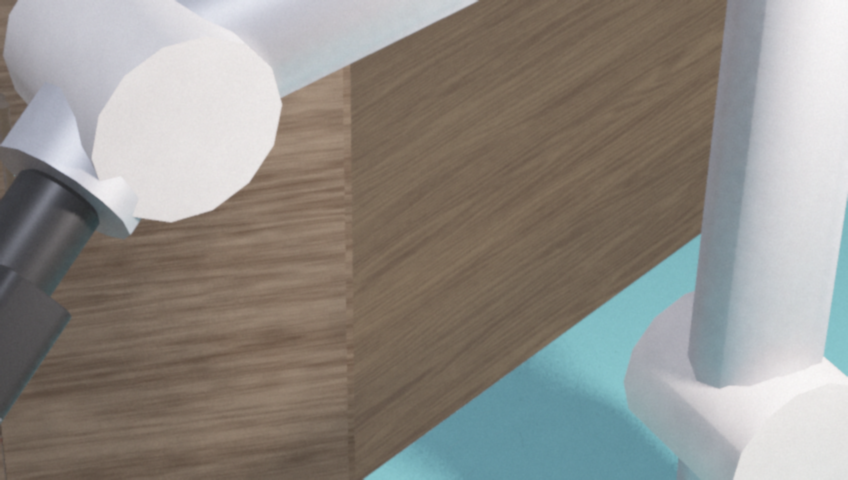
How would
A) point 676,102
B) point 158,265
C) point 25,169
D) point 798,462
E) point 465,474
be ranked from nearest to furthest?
point 25,169, point 798,462, point 465,474, point 158,265, point 676,102

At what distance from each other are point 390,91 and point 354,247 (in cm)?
35.2

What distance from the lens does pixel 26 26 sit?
1.322m

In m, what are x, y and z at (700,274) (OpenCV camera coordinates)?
(0.154, 0.019, 1.489)

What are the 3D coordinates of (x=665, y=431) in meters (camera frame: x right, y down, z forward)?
(0.140, 0.111, 1.543)

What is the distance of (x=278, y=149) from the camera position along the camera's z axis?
2376mm

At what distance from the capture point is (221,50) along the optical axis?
1.275 metres

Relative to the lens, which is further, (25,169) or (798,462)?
(798,462)

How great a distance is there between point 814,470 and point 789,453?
28 mm

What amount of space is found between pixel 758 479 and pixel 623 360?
34.3 centimetres

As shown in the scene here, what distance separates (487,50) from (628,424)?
1.757m

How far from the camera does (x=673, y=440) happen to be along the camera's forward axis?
1.538 metres

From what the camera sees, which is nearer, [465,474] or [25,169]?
[25,169]

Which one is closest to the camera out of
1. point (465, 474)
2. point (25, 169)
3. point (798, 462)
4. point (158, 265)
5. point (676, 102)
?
point (25, 169)

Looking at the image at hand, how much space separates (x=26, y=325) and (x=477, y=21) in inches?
92.36

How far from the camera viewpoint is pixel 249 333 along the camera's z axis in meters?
2.482

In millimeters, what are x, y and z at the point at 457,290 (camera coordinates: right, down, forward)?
(38, 58, 3050)

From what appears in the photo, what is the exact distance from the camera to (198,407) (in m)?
2.517

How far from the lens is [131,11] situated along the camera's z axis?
4.215ft

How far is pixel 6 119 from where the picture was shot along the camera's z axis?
2.252 m

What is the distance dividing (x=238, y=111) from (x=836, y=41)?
31.5 cm

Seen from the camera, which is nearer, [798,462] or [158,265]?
[798,462]

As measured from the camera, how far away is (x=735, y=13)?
1.391m
